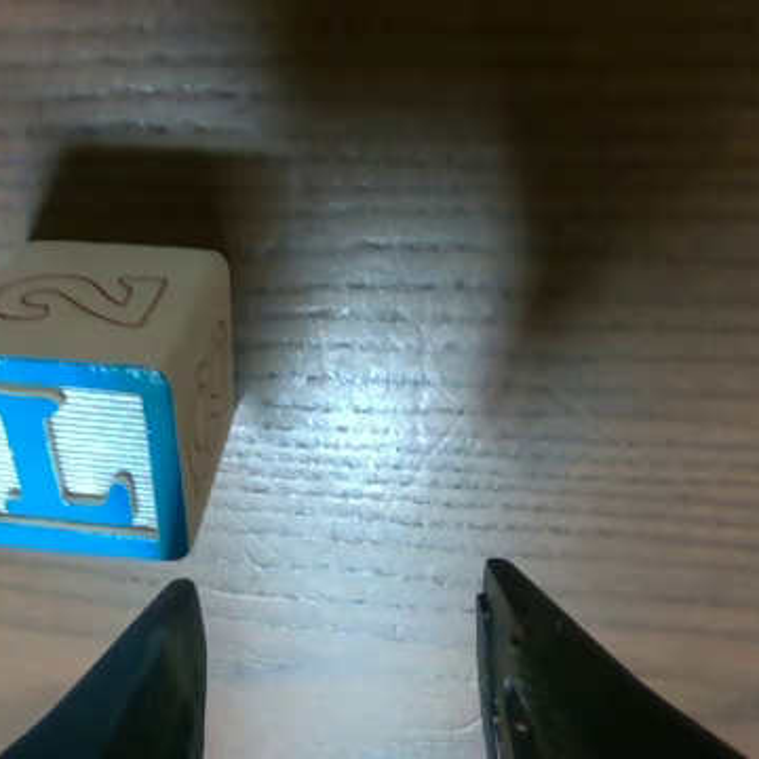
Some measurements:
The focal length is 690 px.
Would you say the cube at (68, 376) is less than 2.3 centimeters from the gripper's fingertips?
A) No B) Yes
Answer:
A)
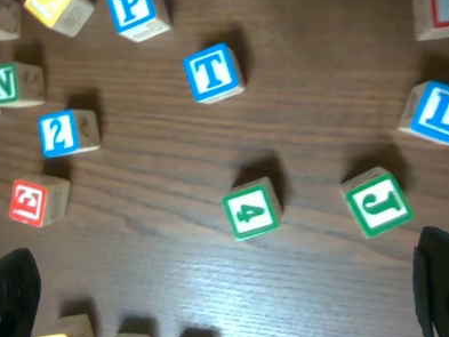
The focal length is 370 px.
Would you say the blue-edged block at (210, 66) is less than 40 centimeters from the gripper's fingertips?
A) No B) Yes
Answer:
B)
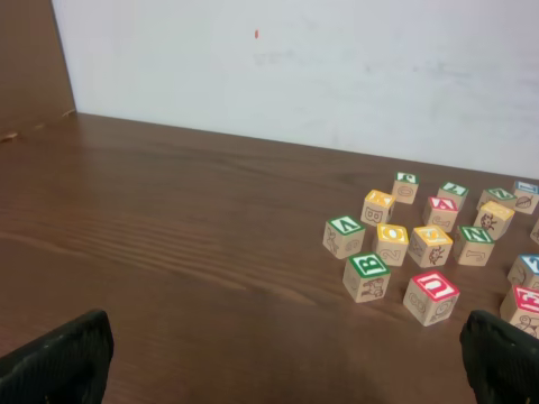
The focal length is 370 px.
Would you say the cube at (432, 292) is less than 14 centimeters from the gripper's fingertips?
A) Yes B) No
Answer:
B)
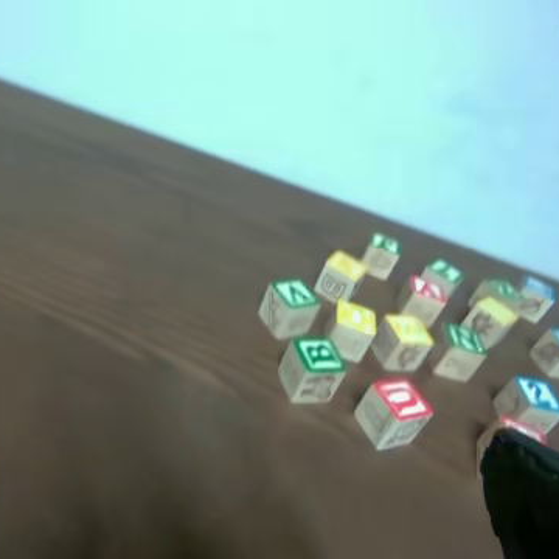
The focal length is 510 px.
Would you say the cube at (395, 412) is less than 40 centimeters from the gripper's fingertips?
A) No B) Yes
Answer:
B)
